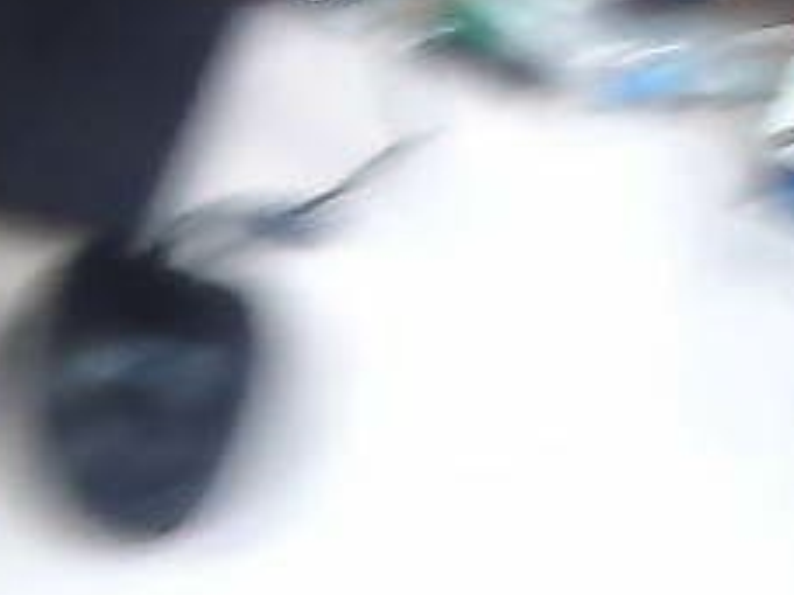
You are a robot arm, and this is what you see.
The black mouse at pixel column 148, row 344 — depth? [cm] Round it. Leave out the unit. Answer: 38
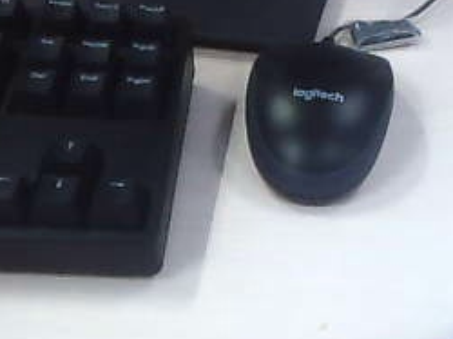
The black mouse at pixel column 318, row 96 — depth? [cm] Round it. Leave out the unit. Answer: 32
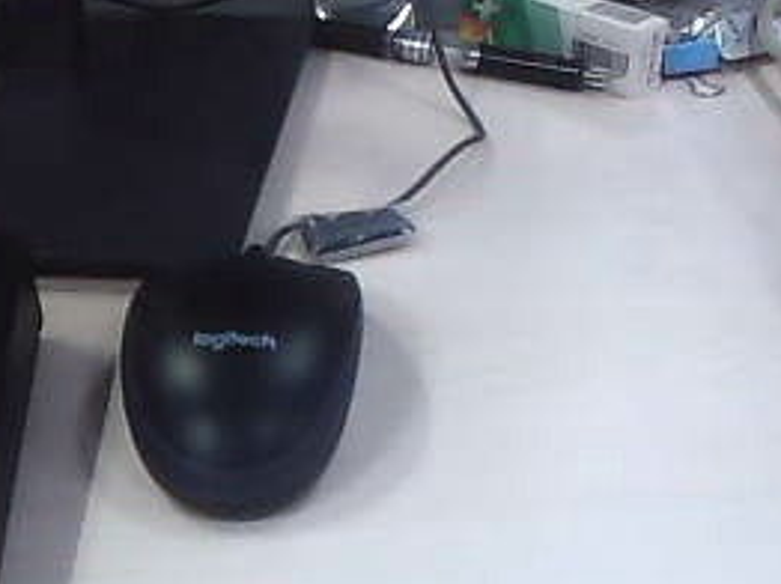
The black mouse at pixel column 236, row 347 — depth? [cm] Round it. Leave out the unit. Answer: 33
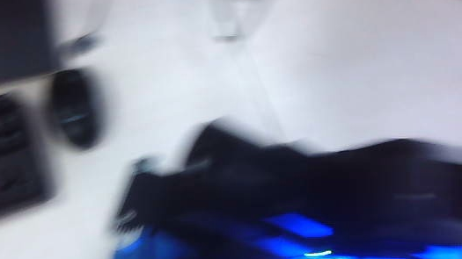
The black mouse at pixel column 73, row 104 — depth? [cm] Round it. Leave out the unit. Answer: 47
